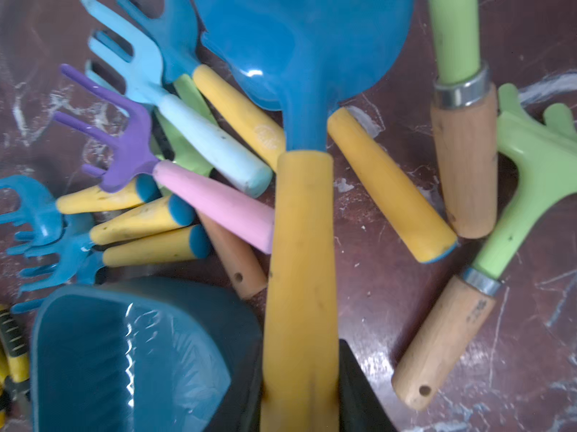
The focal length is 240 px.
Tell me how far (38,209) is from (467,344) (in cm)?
37.9

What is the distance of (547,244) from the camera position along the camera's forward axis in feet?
0.454

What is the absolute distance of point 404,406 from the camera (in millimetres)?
170

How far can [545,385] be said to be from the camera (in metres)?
0.142

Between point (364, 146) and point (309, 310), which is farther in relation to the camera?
point (364, 146)

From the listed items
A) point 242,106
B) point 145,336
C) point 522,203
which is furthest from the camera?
point 145,336

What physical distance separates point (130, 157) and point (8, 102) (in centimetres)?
22.1

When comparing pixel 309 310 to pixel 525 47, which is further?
pixel 525 47

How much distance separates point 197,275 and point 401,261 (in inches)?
6.54

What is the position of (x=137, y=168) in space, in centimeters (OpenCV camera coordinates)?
(-11.7, -3.4, 19.3)

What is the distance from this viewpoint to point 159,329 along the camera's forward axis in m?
0.231

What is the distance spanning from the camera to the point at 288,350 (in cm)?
6.7

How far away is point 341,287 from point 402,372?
0.061 metres

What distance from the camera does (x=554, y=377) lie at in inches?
5.53

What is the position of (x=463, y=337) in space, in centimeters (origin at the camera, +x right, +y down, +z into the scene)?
(10.1, 6.5, 13.7)

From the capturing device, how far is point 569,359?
0.137m

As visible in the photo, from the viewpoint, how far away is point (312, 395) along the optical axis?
0.211ft
